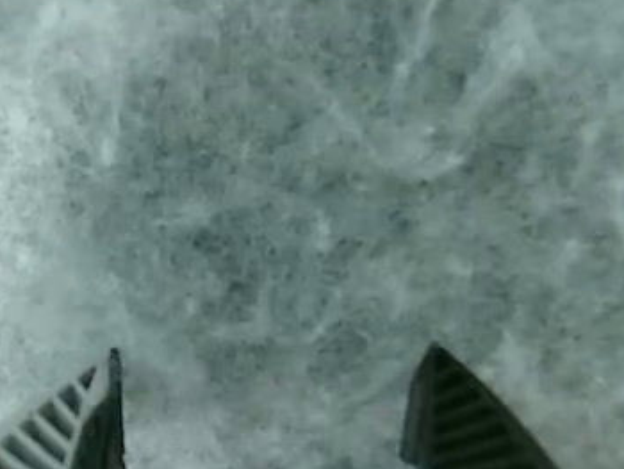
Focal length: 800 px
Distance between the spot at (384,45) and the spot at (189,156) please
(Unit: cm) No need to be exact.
3 cm
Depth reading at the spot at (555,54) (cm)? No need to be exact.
13 cm
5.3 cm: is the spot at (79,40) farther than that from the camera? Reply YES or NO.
YES
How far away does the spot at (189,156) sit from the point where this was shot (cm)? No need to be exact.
12 cm
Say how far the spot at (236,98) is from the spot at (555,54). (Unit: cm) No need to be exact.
5 cm
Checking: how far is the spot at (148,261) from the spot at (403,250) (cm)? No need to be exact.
4 cm
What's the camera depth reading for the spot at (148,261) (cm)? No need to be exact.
12 cm
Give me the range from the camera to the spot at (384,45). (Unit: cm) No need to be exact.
12 cm
